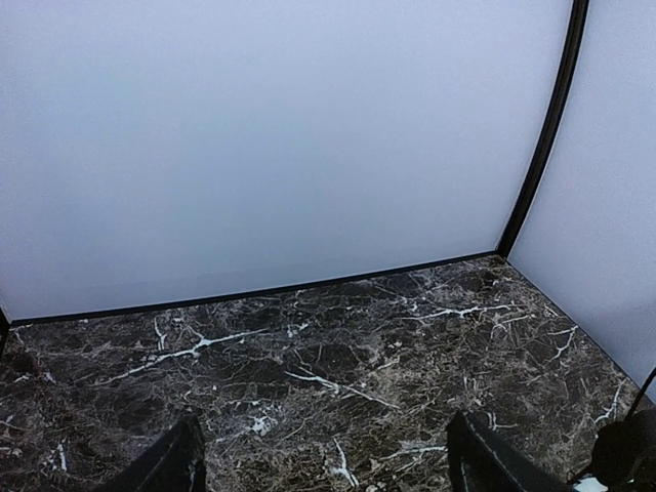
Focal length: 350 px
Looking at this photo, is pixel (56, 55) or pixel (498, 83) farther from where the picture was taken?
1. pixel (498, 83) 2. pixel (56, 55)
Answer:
1
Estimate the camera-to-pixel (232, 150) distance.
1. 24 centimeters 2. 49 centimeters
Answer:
2
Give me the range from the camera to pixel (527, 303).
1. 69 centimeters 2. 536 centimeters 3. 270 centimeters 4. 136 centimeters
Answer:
1
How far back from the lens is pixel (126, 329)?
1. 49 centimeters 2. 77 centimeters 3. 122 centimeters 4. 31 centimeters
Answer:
1
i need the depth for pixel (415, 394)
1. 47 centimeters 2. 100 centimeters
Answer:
1
